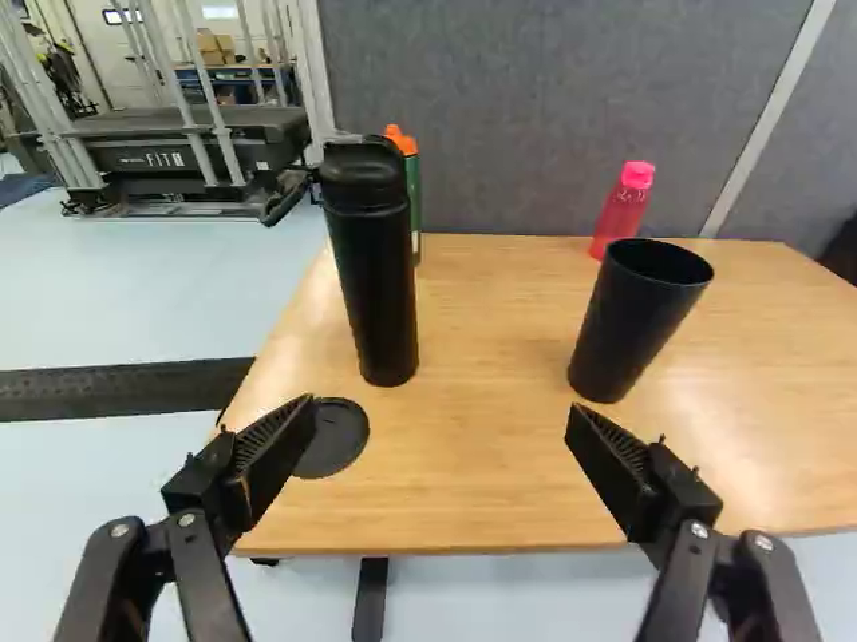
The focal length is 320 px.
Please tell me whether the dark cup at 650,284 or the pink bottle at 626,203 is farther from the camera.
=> That's the pink bottle.
